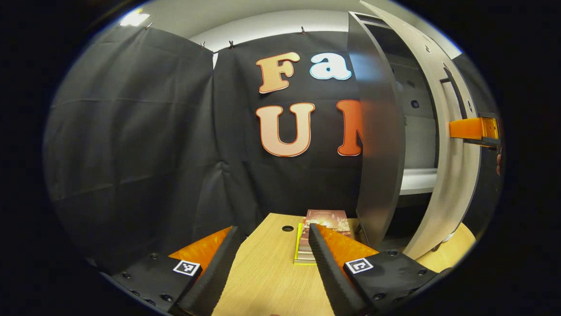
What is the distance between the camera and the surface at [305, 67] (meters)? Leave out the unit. 0.742
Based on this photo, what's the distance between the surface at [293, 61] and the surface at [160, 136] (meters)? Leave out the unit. 0.850
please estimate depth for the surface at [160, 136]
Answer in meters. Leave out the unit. 0.556
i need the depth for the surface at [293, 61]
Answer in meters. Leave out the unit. 0.751
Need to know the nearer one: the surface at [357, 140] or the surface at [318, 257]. surface at [318, 257]
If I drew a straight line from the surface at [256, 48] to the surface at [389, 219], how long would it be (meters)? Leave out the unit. 1.182
